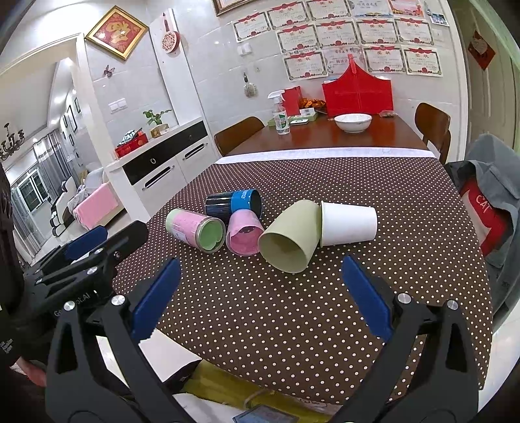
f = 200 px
Operator: Moving sideways at a steady speed, the white bowl at pixel column 353, row 122 would exit the picture quickest by heading which way, right or left?
[A] right [B] left
Robot: [A]
Operator: Should the photographer's focus distance for the spray bottle at pixel column 279, row 110 be set farther or nearer compared with that for the pale green cup at pixel column 296, row 234?
[A] farther [B] nearer
Robot: [A]
Operator: Suppose we store range-from-camera for the spray bottle at pixel column 279, row 110 and the pink cup at pixel column 244, row 229. Which gets the maximum of the two ranges, the spray bottle at pixel column 279, row 110 or the pink cup at pixel column 244, row 229?
[A] the spray bottle [B] the pink cup
Robot: [A]
Operator: Which half of the photo should I crop off to keep the white bowl at pixel column 353, row 122, left or right?
[A] right [B] left
Robot: [B]
Operator: If a level laser beam moves upward across the image from its bottom, which of the spray bottle at pixel column 279, row 110 or the pink cup at pixel column 244, row 229 does it cross first?
[A] the pink cup [B] the spray bottle
Robot: [A]
Operator: If you index the photo as a matrix with rows counted from the top, does the spray bottle at pixel column 279, row 110 sit in an earlier row than the pink cup at pixel column 244, row 229?
[A] yes [B] no
Robot: [A]
